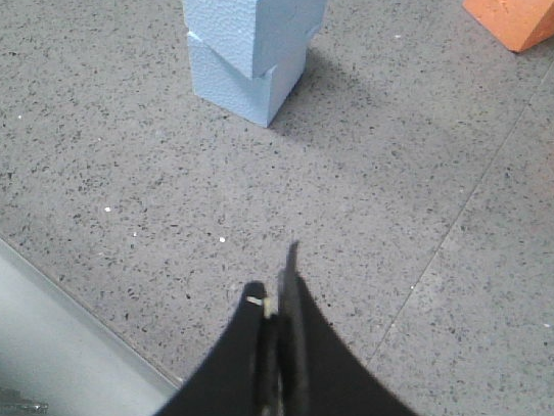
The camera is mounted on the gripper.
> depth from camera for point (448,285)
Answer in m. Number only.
0.308
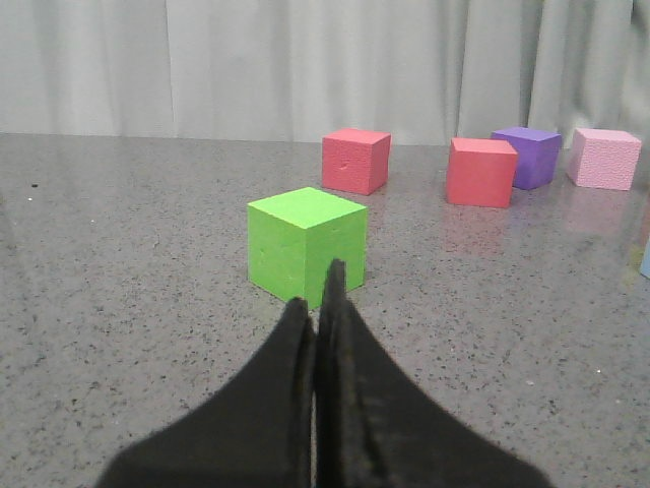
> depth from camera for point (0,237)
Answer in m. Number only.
0.428
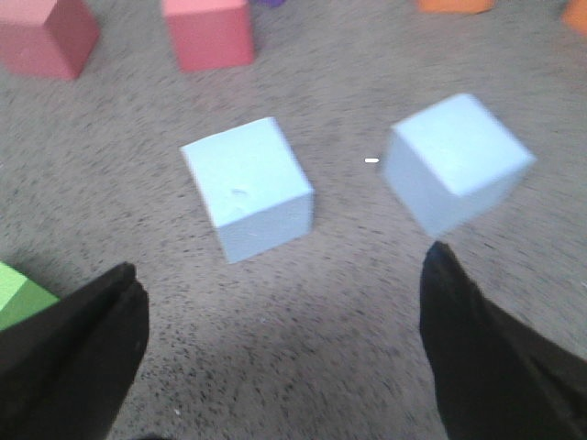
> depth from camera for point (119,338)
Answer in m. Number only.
0.093
